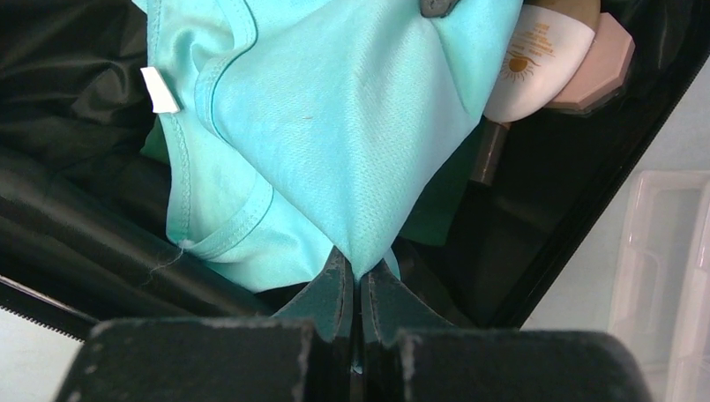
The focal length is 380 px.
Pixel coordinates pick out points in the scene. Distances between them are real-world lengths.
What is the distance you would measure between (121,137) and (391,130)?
184 millimetres

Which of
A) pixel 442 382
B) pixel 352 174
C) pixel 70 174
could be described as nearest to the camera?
pixel 442 382

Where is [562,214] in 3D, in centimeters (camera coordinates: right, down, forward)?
(13.4, 0.9, 24.3)

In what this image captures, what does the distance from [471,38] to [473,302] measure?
17.2cm

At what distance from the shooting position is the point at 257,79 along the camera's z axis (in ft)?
0.561

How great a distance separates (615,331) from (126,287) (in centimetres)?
44.5

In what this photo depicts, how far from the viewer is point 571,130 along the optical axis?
0.267 metres

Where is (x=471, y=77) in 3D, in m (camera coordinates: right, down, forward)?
(0.051, -0.054, 0.166)

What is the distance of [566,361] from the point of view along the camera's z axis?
32mm

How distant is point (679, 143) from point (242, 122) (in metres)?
0.422

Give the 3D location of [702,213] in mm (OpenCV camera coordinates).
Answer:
(287, 11, 305)

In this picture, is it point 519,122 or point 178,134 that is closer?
point 178,134

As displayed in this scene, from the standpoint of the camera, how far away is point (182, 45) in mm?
206

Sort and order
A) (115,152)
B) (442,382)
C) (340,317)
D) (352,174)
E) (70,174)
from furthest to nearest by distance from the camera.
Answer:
1. (115,152)
2. (70,174)
3. (352,174)
4. (340,317)
5. (442,382)

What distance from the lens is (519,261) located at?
0.249 meters

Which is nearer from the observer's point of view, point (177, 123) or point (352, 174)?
point (352, 174)

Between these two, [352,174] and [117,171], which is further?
[117,171]

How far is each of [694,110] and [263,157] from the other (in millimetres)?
433

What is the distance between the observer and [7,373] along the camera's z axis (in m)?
0.283

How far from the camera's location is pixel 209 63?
0.200 meters

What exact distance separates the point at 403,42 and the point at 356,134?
2.01 inches

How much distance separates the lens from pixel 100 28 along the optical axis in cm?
23.8

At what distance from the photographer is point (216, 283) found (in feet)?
0.711
